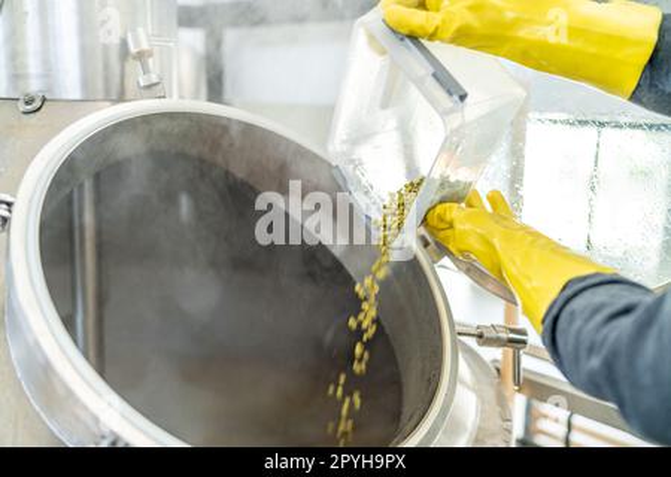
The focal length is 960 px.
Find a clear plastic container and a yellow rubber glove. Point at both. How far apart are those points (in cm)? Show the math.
Clear plastic container: pixel (416, 117), depth ≈ 131.6 cm
Yellow rubber glove: pixel (510, 251), depth ≈ 123.0 cm
Offset across the image ≈ 21.5 cm
Depth offset = 131.6 - 123.0 = 8.6 cm
Straight-line distance = sqrt(offset across the image^2 + depth offset^2) = sqrt(21.5^2 + 8.6^2) = 23.2 cm
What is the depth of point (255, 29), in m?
1.950
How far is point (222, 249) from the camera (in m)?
1.501
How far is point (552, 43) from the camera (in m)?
1.244
